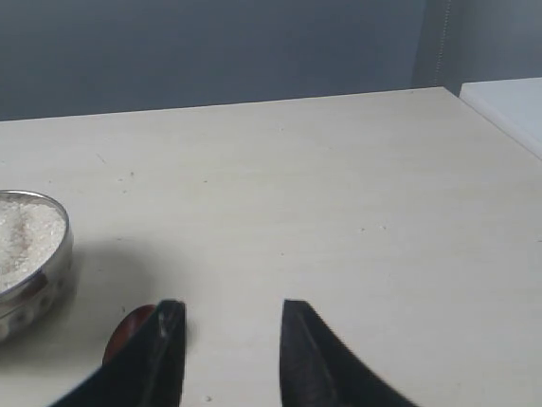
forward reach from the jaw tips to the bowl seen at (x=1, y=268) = 19 centimetres
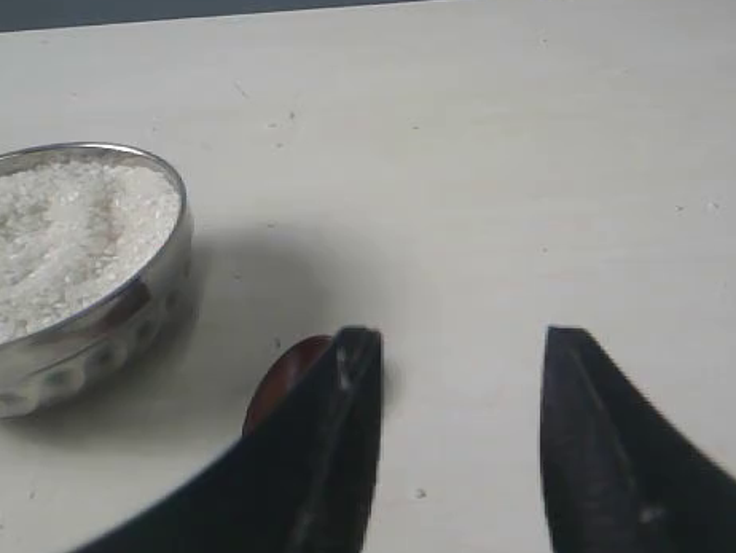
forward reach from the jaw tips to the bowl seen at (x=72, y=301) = 17 centimetres
